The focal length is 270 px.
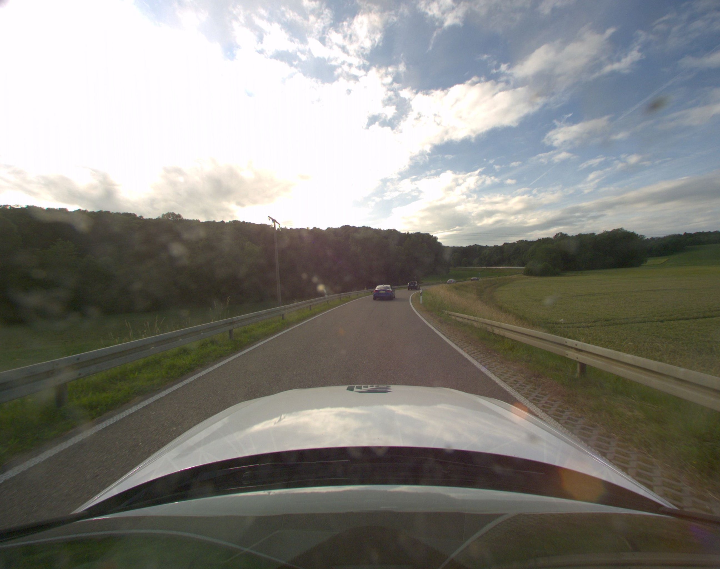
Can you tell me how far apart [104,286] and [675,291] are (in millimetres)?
131831

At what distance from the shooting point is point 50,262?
71.5 meters

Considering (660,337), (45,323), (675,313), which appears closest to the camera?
(660,337)

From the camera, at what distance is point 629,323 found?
2617 cm

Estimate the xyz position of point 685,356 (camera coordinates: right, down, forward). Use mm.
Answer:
(20867, 4755, 17558)

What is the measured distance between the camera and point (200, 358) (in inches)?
214

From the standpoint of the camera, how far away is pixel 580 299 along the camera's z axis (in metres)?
44.8

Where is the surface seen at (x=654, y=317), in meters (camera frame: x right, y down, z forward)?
(29.87, 3.54, 27.76)

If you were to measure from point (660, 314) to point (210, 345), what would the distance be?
42.3 metres

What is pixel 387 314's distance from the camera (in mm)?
13409

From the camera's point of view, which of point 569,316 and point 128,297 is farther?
point 128,297

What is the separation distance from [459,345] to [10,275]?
12315 cm

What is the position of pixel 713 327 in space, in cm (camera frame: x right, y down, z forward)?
(2935, 371, 2268)

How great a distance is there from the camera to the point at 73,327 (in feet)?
178

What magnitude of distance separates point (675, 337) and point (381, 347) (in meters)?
28.1

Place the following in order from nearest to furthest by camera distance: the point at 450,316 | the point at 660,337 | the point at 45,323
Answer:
1. the point at 450,316
2. the point at 660,337
3. the point at 45,323

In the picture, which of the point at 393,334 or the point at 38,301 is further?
the point at 38,301

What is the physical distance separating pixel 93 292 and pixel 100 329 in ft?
112

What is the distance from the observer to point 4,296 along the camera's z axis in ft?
230

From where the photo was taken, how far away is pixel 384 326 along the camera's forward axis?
9.72 m

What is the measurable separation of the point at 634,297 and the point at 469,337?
50516 mm

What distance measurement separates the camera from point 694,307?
1202 inches
